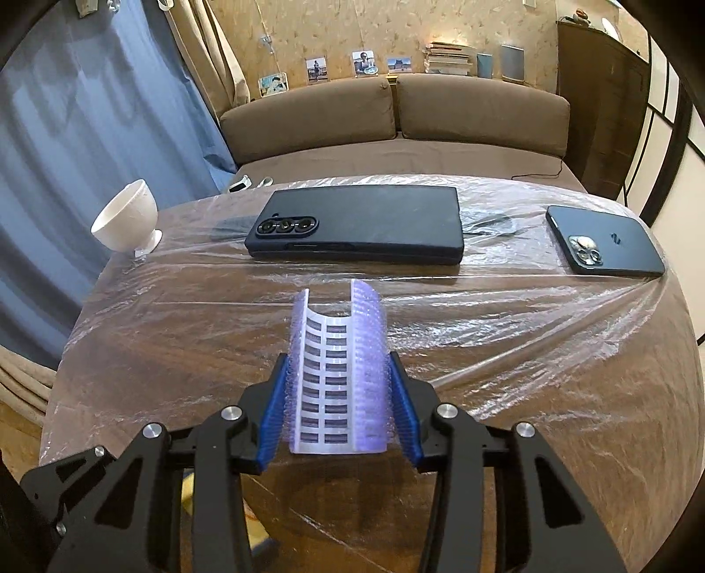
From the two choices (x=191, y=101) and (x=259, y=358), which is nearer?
(x=259, y=358)

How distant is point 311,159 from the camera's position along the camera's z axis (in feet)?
3.941

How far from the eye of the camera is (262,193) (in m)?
0.260

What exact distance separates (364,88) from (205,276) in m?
1.257

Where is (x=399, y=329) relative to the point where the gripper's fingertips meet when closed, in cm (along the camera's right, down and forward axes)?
(3.2, -1.8, 1.8)

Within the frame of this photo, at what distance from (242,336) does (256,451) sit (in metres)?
0.111

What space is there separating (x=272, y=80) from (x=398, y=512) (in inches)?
68.60

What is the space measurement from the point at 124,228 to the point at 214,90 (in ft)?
4.654

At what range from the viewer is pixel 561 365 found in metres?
0.111

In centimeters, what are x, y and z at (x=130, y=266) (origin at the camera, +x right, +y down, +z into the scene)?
(-25.3, -3.6, 25.5)

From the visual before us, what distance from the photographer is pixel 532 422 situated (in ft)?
0.332

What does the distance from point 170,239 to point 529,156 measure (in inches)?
57.26

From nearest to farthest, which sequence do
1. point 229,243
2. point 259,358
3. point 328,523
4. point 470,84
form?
point 328,523, point 259,358, point 229,243, point 470,84

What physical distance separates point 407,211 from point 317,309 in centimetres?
9.1

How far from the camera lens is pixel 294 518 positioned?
10.0 cm

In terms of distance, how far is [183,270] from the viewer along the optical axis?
0.220 m

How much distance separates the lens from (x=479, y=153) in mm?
1001

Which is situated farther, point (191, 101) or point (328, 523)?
point (191, 101)

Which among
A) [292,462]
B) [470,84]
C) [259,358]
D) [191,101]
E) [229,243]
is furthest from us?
[191,101]

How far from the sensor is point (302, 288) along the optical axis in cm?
17.7

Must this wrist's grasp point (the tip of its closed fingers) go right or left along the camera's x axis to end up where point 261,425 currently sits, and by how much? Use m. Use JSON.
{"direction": "left", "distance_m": 0.025}

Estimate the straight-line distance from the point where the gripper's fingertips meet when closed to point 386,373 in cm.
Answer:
3.0

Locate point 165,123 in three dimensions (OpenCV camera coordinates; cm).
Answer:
(-79.0, -78.8, 85.4)

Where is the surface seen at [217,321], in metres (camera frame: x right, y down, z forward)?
(-0.086, 0.018, 0.178)

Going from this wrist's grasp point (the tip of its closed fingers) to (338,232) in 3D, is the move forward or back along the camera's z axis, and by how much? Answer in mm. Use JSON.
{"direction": "forward", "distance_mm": 50}

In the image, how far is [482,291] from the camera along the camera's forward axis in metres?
0.149
